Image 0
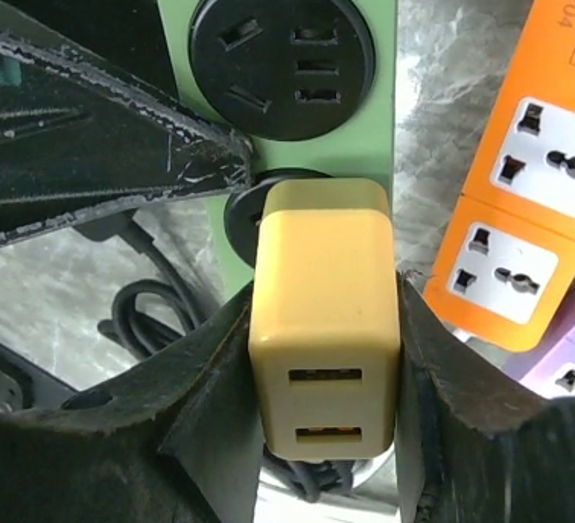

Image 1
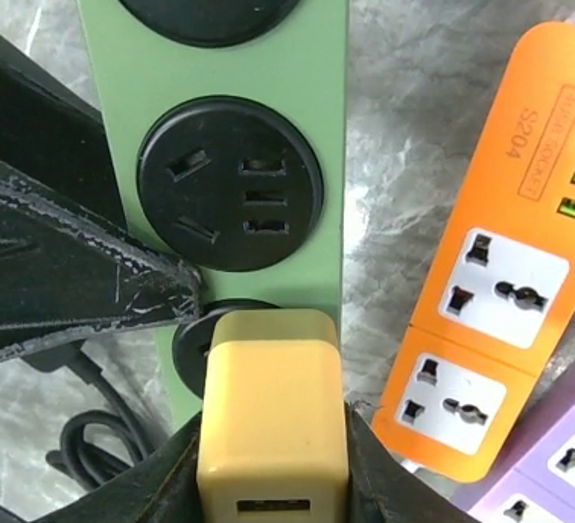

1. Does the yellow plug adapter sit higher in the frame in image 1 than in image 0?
no
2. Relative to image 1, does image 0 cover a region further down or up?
down
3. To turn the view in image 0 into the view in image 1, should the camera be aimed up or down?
up
